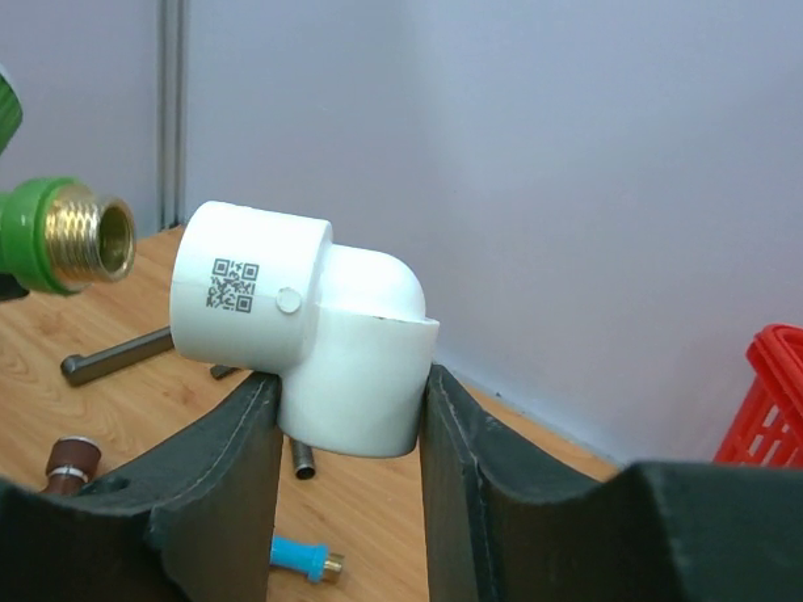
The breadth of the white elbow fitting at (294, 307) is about 5.7 centimetres.
